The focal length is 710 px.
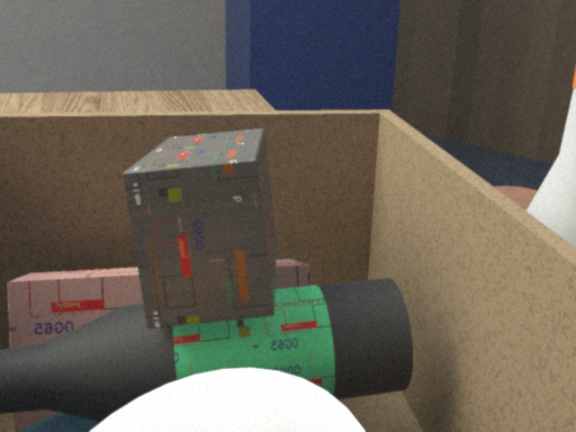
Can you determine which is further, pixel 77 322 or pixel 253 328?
pixel 77 322

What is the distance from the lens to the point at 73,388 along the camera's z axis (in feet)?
1.094

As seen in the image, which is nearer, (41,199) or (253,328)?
(253,328)

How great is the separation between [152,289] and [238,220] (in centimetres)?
5.0

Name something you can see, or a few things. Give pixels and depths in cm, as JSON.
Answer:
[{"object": "box", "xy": [204, 229], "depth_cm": 31.3}, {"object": "bottle", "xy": [140, 359], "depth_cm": 33.1}]

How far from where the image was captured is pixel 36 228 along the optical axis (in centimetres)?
47.8

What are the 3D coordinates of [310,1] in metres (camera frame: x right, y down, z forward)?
(0.070, -0.652, 2.167)

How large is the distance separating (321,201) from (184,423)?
0.240 metres

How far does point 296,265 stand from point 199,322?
0.330ft

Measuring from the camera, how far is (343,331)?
346 mm

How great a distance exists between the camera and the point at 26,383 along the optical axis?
33.5cm

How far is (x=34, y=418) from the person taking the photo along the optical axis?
386 millimetres

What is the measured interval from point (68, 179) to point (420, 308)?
24.0 cm

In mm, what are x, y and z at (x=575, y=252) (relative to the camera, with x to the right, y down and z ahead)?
(112, 14, 273)

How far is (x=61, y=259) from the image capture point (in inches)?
19.24

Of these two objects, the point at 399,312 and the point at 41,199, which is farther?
the point at 41,199

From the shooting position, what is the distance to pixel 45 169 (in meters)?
0.465

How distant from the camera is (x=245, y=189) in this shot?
309mm
